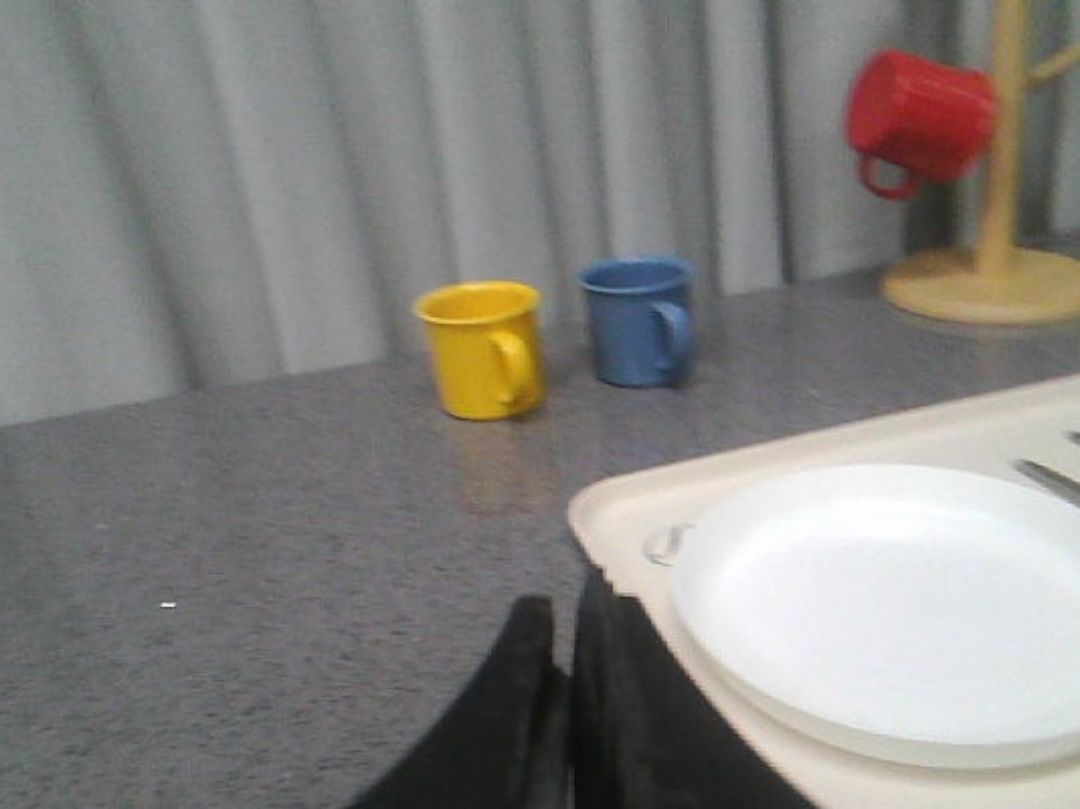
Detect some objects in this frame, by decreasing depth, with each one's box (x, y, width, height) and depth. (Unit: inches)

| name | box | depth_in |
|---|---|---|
| red mug | [847, 49, 150, 149] | 25.6 |
| blue mug | [578, 255, 116, 131] | 24.1 |
| yellow mug | [413, 281, 133, 140] | 23.3 |

